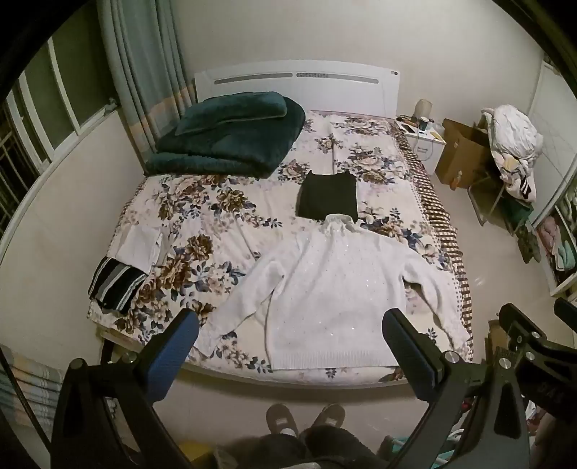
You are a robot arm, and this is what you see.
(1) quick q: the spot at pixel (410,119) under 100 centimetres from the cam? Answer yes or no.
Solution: No
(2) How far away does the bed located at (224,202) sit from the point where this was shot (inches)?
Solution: I'd estimate 38.9 inches.
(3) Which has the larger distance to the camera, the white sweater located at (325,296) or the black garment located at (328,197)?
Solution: I think the black garment.
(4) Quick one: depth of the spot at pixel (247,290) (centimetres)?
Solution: 72.8 centimetres or so.
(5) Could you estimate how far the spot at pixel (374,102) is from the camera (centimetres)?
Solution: It's roughly 152.0 centimetres from the lens.
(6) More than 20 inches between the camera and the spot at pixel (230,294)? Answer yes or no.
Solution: Yes
